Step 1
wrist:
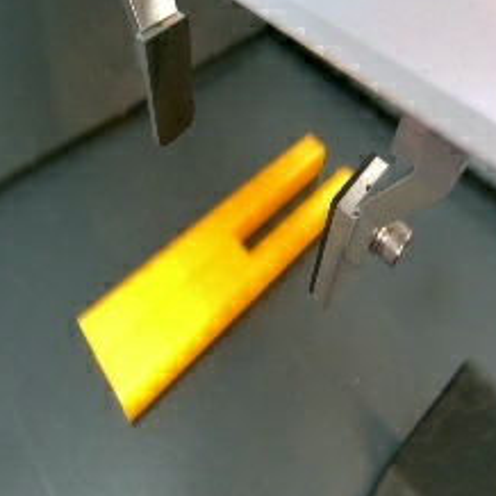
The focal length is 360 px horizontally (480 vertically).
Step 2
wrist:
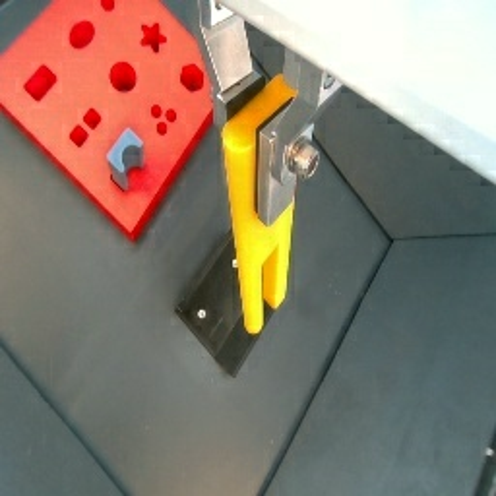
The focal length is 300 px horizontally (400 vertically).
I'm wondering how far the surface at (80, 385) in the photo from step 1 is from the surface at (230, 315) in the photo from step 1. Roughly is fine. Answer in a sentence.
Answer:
It's about 7cm.
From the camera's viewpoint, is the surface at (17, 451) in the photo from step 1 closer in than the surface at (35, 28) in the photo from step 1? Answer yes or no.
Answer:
yes
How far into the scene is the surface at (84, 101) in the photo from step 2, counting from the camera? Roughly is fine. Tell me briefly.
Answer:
Looks like 40cm.
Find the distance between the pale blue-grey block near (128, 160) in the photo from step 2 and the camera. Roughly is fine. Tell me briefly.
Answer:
38cm or so.
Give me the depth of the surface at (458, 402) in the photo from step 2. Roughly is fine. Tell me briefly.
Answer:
Looks like 40cm.
